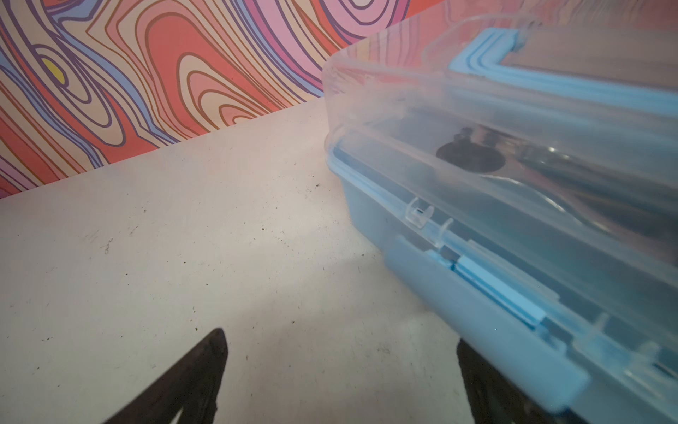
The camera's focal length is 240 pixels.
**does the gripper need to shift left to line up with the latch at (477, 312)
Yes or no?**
no

